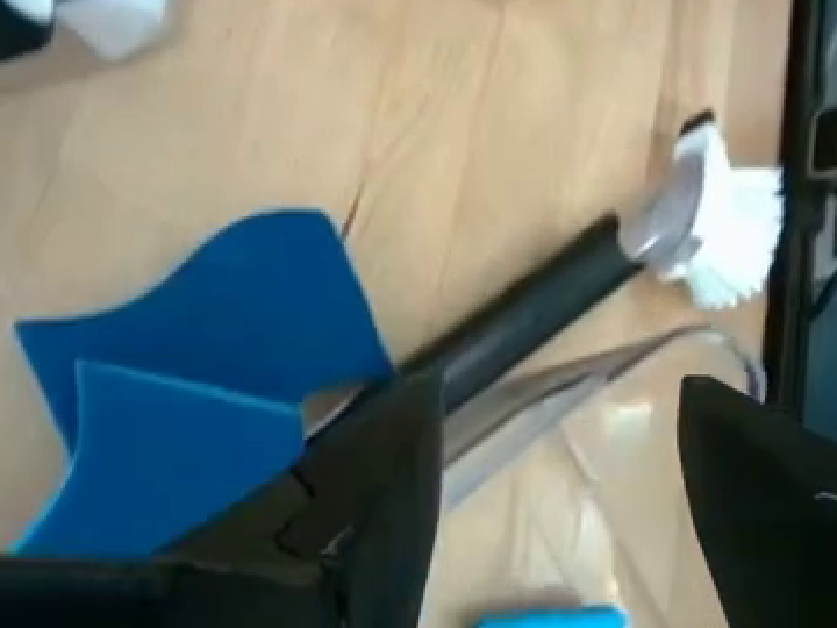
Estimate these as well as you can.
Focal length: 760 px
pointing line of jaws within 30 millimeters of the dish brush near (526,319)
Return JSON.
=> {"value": false}
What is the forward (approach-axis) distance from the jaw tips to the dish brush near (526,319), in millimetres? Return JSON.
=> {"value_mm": 171}
